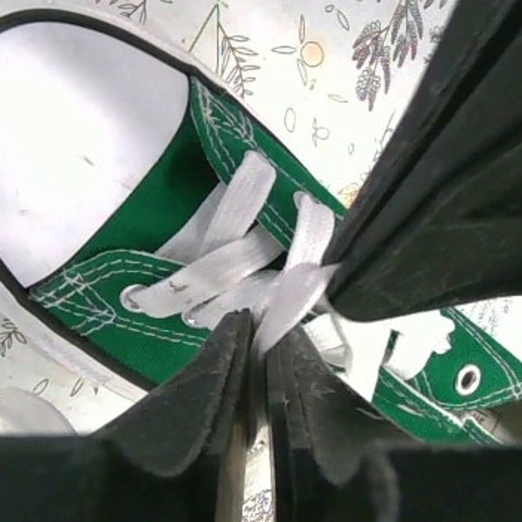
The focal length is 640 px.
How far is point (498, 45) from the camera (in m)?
0.078
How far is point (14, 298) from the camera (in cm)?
16.7
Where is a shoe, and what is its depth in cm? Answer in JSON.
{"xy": [127, 204], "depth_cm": 16.2}
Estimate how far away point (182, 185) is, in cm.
16.7
